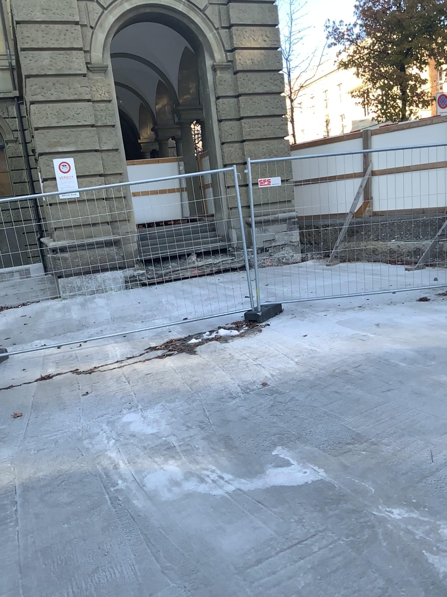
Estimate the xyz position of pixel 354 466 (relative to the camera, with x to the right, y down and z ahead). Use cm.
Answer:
(73, 96, 274)

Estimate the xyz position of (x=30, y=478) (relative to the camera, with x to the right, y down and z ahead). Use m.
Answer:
(-1.22, 1.18, 3.15)

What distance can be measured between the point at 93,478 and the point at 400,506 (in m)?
1.77

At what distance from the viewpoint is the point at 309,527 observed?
2.31 metres

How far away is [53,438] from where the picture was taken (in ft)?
12.1

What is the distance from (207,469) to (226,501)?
370mm

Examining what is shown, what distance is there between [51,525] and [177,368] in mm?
2403

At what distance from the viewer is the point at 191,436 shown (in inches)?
134

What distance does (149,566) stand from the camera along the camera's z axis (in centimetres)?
220

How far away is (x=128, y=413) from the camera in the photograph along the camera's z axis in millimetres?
3963

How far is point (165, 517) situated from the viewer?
253 centimetres

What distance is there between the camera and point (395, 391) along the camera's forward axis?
3611mm

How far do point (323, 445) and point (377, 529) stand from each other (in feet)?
2.66

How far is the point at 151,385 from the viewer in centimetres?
455

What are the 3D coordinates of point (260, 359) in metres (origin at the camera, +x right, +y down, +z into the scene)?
(0.37, 0.65, 4.77)

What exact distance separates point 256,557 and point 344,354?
2.63 metres

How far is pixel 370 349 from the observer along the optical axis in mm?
4559
